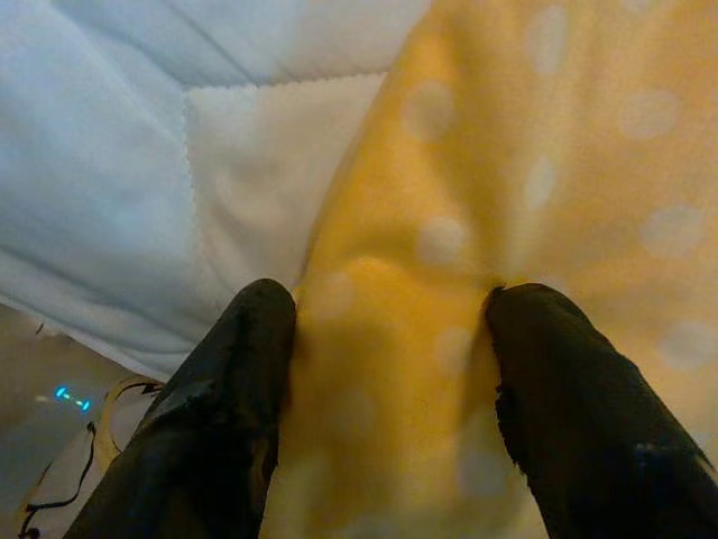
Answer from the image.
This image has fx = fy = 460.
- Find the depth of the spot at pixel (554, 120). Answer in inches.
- 3.4 inches, roughly.
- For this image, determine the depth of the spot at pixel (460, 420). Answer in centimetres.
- Roughly 9.3 centimetres.
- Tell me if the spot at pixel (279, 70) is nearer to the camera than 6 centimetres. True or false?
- false
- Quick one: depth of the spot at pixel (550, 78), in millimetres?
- 85 millimetres from the camera.
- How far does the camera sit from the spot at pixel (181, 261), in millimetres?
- That's 116 millimetres.
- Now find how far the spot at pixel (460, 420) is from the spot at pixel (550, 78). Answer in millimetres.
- I'd say 70 millimetres.
